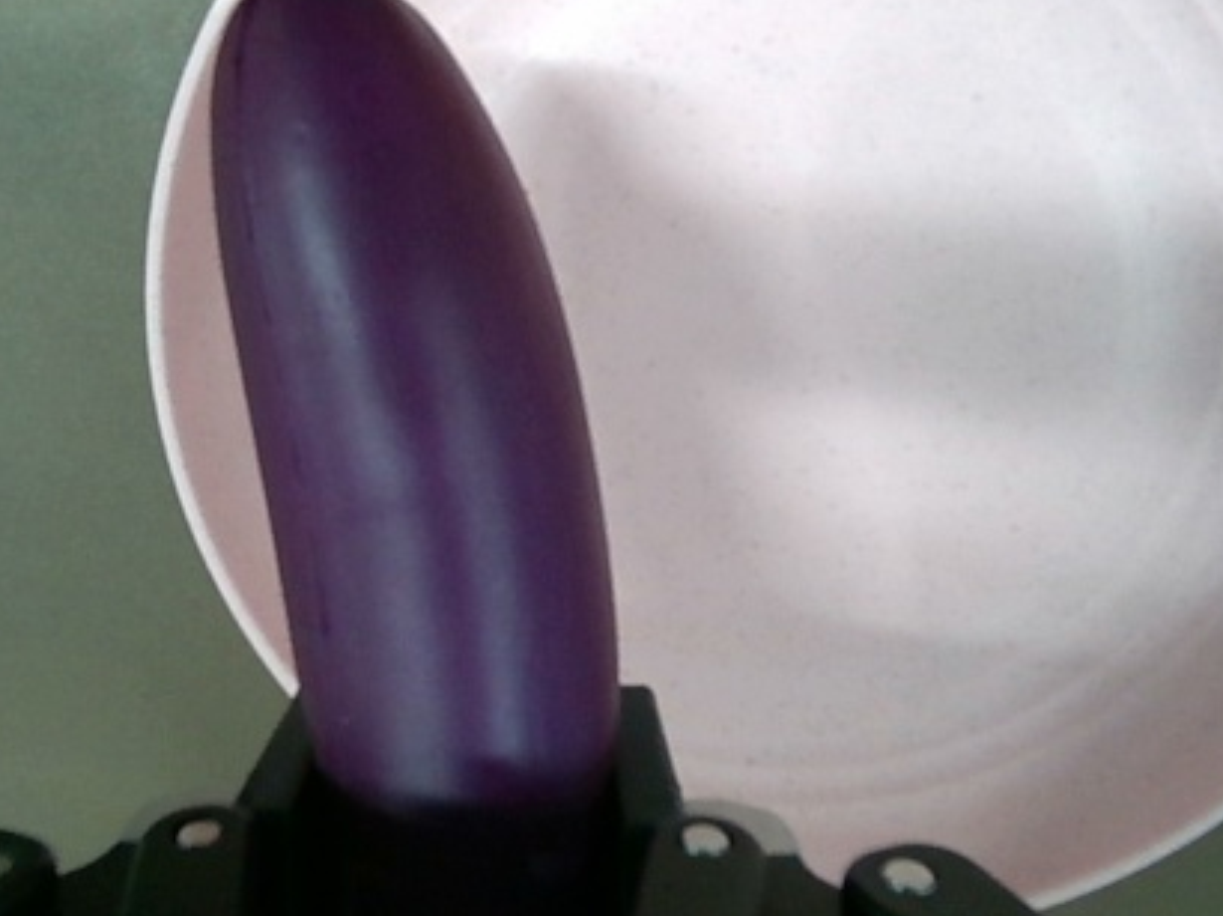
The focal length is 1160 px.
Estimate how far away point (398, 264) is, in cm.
11.8
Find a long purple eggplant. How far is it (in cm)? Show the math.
Pixel: (416, 416)
Edge pixels: (272, 525), (594, 486)
Size in the image = sqrt((594 - 272)^2 + (525 - 486)^2) = 324 px
Real size ≈ 3.6 cm
Distance = focal length * real size / size in the image = 1160 * 3.6 / 324 = 12.9 cm
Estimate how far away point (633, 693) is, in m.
0.157
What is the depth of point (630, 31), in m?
0.183
